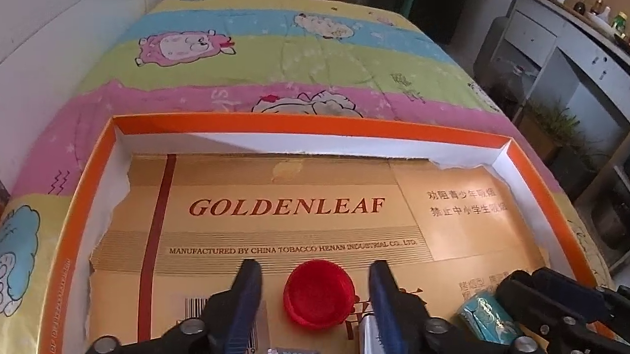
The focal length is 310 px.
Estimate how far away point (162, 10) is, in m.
0.392
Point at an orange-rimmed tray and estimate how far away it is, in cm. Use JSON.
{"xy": [303, 127], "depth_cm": 18.5}
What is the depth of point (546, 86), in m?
1.051
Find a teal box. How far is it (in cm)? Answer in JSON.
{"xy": [487, 315], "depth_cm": 12.6}
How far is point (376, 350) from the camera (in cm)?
10.8
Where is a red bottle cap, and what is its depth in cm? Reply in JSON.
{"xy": [318, 301], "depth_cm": 12.3}
